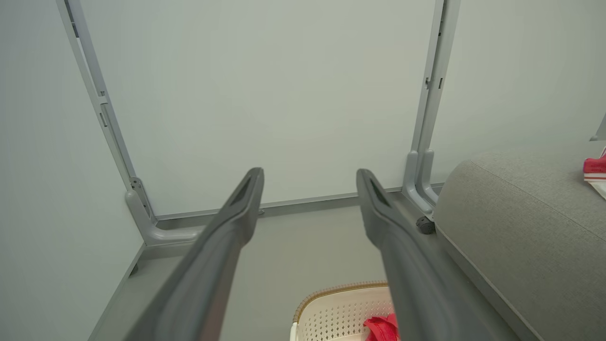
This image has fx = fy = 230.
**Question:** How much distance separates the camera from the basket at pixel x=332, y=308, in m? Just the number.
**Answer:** 0.455

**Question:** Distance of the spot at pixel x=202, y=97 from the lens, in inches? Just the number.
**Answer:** 25.3

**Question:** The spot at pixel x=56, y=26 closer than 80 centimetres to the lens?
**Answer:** Yep.

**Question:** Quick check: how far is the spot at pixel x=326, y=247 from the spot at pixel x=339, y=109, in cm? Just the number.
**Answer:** 43.9

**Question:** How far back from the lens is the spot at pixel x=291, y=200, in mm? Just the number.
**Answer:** 843

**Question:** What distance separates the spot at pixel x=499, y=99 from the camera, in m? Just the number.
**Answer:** 0.807

